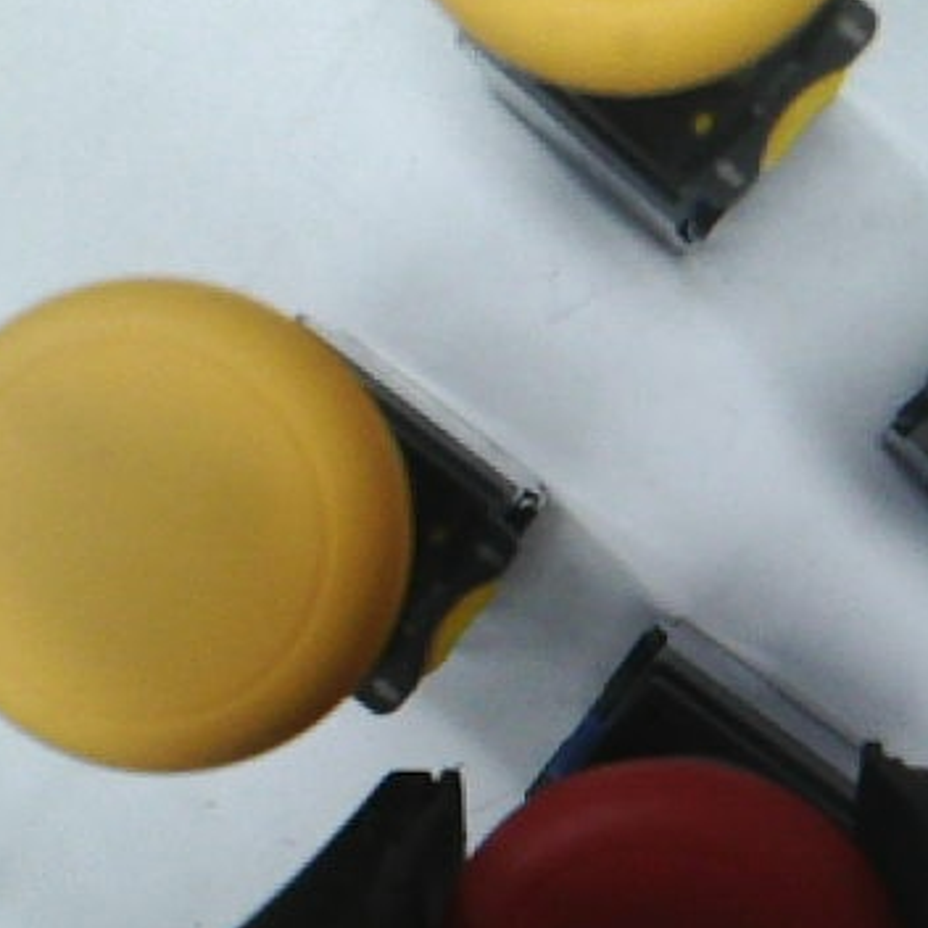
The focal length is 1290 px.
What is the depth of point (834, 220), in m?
0.167
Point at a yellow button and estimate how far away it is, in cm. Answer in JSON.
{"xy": [164, 507], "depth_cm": 9.7}
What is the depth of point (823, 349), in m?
0.168
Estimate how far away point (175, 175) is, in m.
0.169
